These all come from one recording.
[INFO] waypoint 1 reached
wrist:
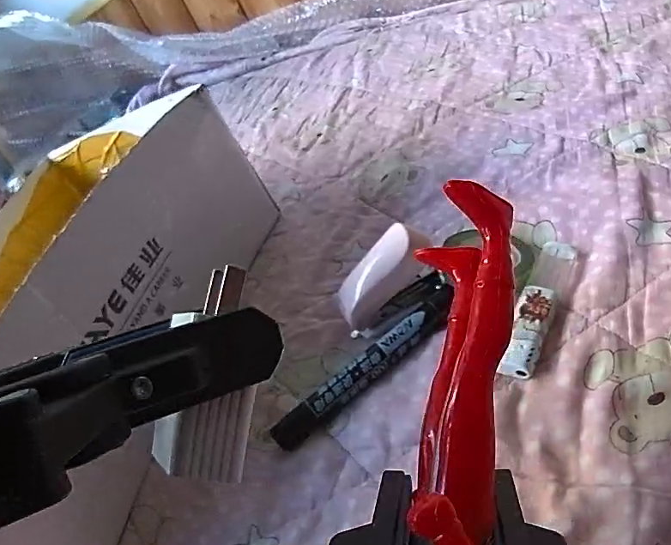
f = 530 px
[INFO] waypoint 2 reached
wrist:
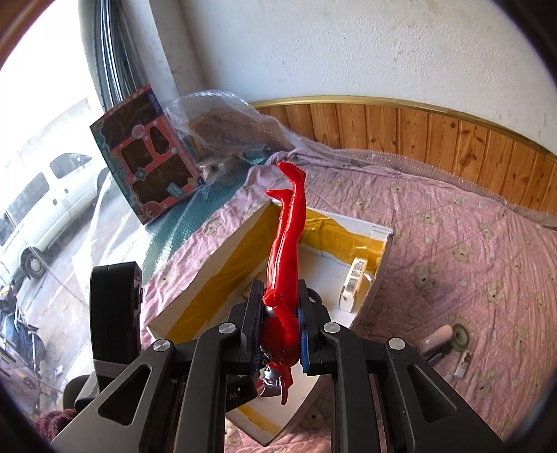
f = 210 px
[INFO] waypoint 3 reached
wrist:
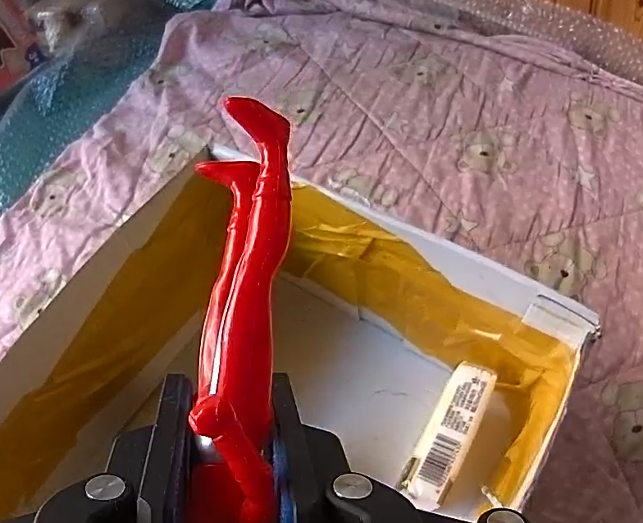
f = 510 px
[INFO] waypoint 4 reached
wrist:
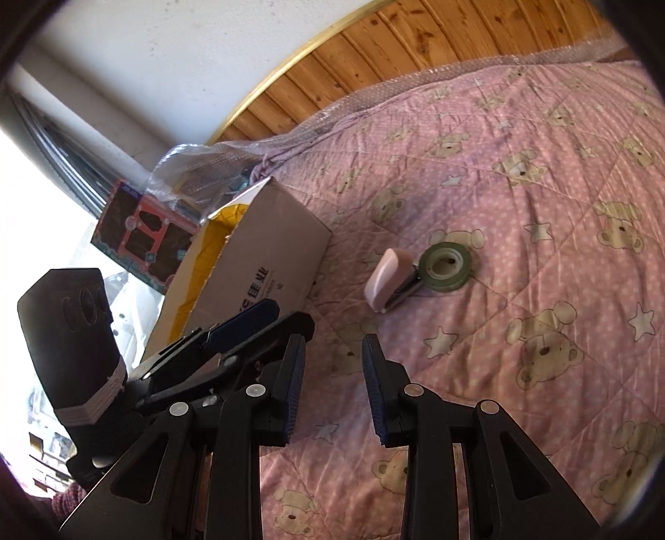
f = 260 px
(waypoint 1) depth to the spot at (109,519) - 257 millimetres
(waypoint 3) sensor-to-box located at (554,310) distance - 208 millimetres
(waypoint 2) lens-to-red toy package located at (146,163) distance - 657 millimetres
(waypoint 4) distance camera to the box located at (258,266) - 273 millimetres
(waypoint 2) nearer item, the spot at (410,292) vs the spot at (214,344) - The spot at (214,344)
